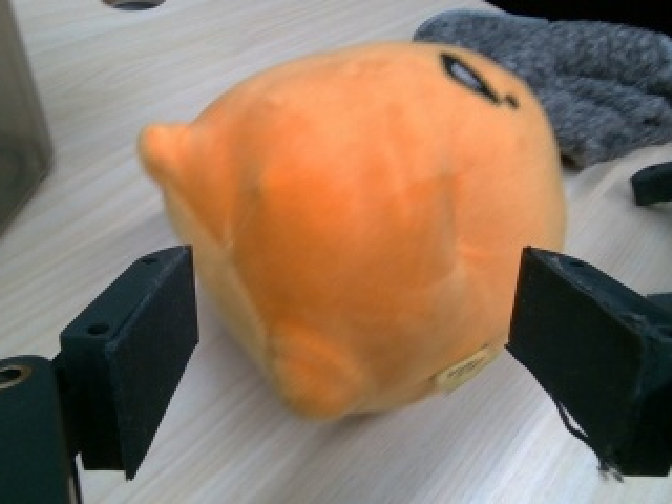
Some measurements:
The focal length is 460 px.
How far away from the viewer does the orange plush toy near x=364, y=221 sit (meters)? approximately 0.121 meters
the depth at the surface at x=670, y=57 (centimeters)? approximately 29.7 centimeters
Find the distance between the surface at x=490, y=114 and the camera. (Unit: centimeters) approximately 14.2 centimeters
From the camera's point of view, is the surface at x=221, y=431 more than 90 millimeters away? yes
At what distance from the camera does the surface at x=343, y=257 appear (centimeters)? approximately 12.0 centimeters
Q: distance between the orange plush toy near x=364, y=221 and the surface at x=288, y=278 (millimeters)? approximately 25 millimeters
